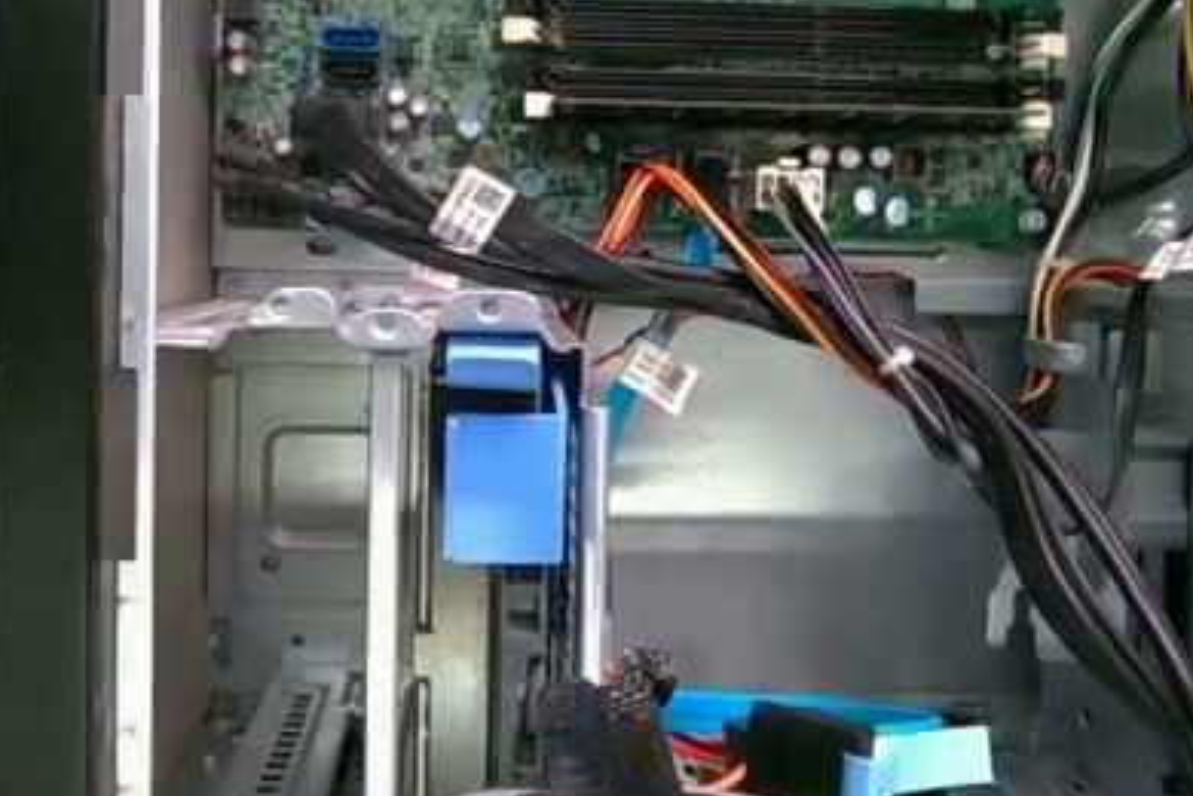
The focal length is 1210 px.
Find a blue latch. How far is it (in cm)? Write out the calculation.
Pixel: (509, 448)
Edge pixels: (506, 338), (506, 564)
Span in pixels = 564 - 338 = 226 px
Real span ≈ 4.0 cm
Distance from the camera = focal length × real span / span in pixels = 1210 × 4.0 / 226 = 21.4 cm
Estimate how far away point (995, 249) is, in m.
0.37
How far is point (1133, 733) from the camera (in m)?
0.32
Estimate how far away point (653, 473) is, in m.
0.37
